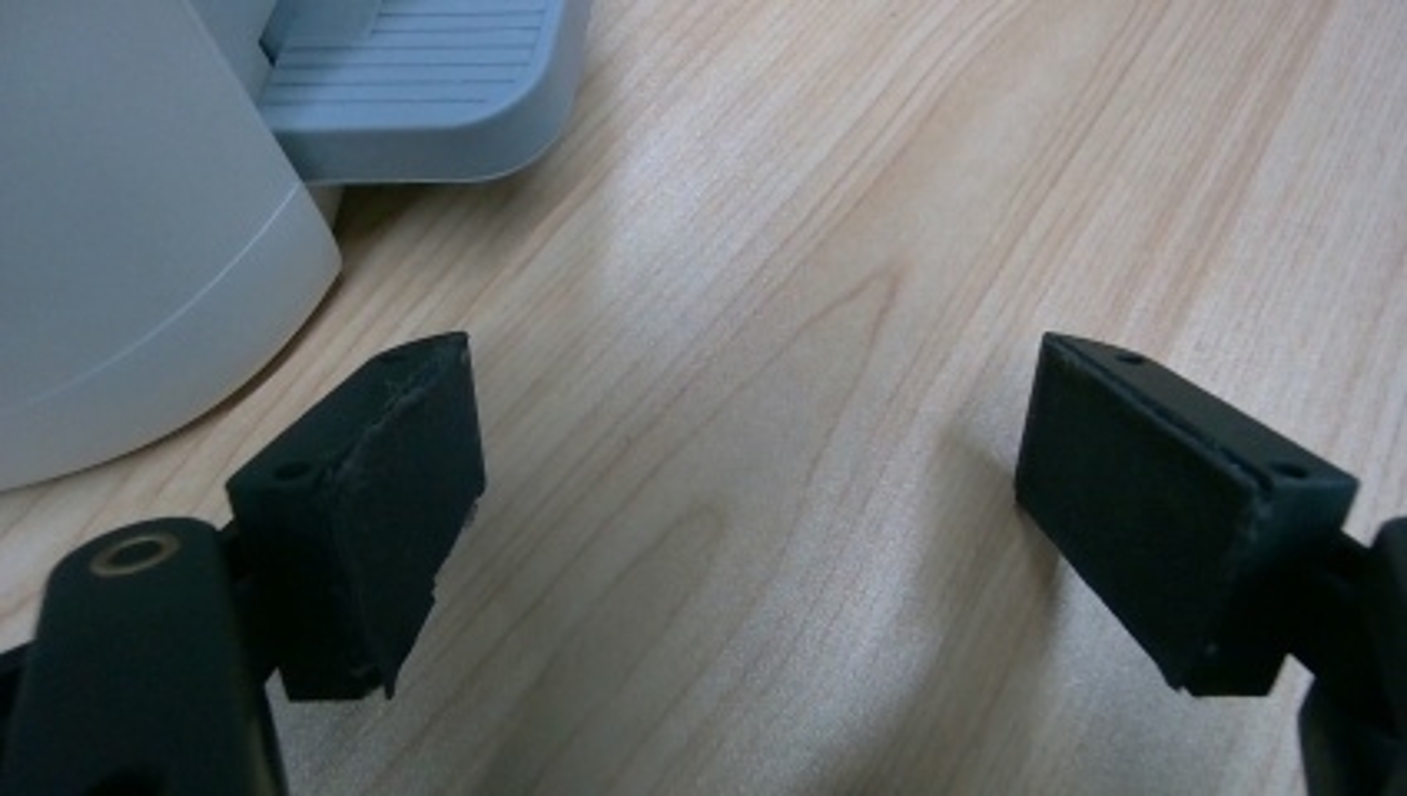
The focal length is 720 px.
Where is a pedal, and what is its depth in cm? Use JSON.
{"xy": [416, 81], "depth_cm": 9.4}
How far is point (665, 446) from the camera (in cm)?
10.6
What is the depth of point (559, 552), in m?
0.099
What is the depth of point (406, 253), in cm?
11.9
